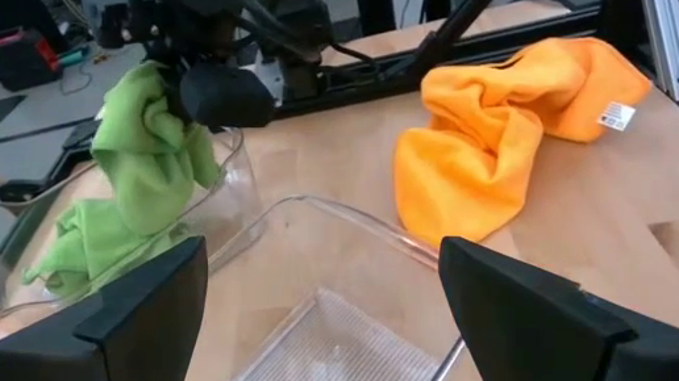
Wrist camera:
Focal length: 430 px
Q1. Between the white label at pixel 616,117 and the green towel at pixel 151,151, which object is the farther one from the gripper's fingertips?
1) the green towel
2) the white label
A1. 2

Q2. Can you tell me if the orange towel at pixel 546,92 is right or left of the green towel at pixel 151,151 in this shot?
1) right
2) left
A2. 1

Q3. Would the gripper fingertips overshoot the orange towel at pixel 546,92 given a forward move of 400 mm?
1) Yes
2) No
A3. 1

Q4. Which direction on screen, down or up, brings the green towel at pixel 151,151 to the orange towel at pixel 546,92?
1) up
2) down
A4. 1

